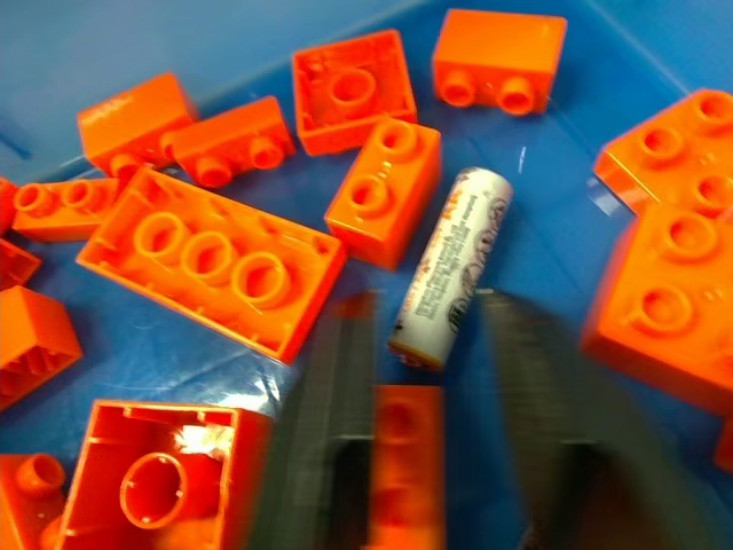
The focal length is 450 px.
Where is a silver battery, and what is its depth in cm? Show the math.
Pixel: (450, 269)
Opposite edges: (412, 361), (489, 171)
Span in the image = sqrt((489 - 412)**2 + (361 - 171)**2) = 205 px
Actual span ~ 5.1 cm
Distance = focal length * actual span / span in the image = 450 * 5.1 / 205 = 11.2 cm
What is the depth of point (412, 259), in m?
0.12
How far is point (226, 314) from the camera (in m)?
0.11
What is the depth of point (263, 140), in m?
0.13
